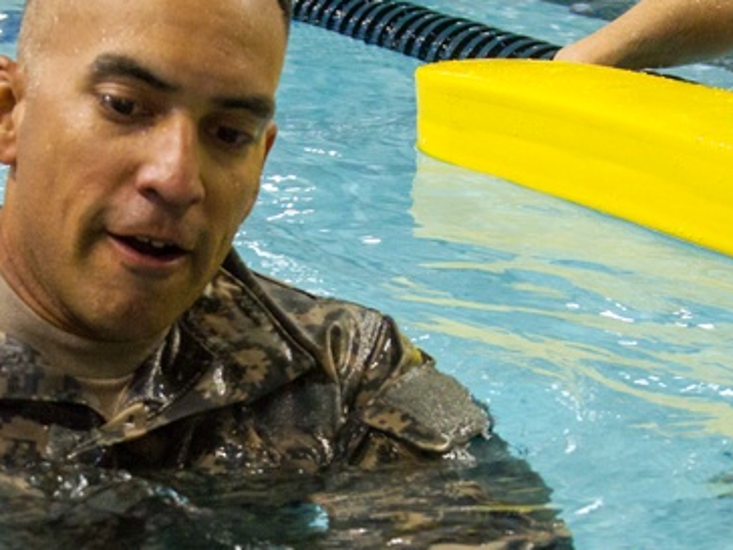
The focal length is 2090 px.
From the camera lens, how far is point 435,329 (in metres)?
3.97

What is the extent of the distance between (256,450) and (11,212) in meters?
0.40

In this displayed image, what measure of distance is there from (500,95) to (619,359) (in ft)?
4.52

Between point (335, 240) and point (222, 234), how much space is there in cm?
229

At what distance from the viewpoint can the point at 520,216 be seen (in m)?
4.81

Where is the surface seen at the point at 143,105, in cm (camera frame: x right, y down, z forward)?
(-24, -18, 223)

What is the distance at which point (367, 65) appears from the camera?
6.38m

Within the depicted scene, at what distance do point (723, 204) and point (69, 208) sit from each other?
2.51 metres

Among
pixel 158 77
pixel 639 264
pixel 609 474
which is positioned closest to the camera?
pixel 158 77

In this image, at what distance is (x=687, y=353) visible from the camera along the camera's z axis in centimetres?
387

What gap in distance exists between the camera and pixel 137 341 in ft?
7.75

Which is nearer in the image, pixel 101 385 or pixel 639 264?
pixel 101 385

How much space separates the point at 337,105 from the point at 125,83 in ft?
12.0

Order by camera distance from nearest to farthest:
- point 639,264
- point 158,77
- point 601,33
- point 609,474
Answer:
point 158,77 → point 609,474 → point 639,264 → point 601,33

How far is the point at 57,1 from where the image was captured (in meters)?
2.33

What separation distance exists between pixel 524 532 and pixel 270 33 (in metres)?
0.63

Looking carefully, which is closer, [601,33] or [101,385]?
[101,385]

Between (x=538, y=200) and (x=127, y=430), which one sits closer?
(x=127, y=430)

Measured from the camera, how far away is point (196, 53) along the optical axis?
2217 millimetres

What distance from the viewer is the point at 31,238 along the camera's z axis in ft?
7.55

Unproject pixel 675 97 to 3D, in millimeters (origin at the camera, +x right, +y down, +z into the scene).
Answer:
(710, -406, 4933)

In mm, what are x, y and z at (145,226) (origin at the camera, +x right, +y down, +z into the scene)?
(-231, -51, 2192)

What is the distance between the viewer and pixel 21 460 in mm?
2333
